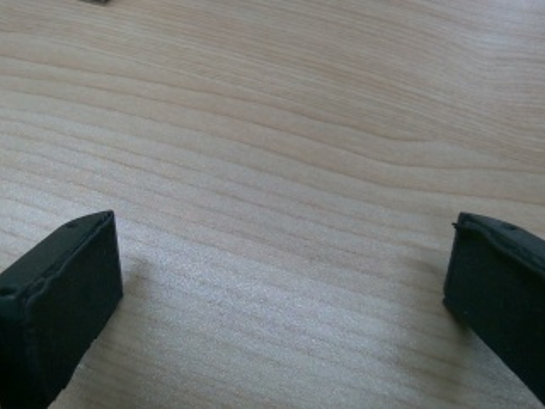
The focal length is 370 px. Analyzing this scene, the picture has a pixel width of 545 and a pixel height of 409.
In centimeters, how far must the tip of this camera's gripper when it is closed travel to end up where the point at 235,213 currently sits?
1.4

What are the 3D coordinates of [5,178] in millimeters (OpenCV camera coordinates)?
(-87, -9, 115)

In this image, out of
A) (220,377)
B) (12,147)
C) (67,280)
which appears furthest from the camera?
(12,147)

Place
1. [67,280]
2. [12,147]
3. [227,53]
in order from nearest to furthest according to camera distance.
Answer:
[67,280]
[12,147]
[227,53]

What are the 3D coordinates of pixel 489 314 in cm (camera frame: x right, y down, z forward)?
(4.4, 2.3, 7.9)

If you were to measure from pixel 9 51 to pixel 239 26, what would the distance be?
91mm

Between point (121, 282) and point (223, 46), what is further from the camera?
point (223, 46)

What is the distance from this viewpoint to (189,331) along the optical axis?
0.325ft

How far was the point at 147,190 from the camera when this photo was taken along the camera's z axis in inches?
4.57

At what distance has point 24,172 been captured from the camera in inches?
4.57

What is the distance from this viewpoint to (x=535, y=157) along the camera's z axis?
13.0 centimetres

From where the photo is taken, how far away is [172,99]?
5.17 inches

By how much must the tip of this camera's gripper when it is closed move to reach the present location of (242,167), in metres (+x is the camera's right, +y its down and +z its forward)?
(-0.012, -0.018, 0.009)

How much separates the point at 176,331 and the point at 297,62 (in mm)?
105

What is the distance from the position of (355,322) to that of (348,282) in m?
0.011

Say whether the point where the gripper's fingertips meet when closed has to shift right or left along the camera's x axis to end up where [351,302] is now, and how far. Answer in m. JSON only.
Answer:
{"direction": "right", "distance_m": 0.020}

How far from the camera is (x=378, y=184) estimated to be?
0.122 meters

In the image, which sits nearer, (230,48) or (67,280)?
(67,280)

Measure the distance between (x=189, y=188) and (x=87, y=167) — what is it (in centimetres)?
3.5

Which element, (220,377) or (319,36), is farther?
(319,36)

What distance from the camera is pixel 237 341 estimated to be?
9.9 centimetres

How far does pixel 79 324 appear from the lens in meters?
0.067

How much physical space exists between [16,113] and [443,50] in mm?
162

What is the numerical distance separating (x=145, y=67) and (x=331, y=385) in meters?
0.124

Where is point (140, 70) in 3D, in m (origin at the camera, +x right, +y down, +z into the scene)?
(-0.050, -0.050, 0.136)

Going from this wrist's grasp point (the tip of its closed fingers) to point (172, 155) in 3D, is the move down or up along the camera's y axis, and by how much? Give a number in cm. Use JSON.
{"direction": "up", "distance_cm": 2.3}

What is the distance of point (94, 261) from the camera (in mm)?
73
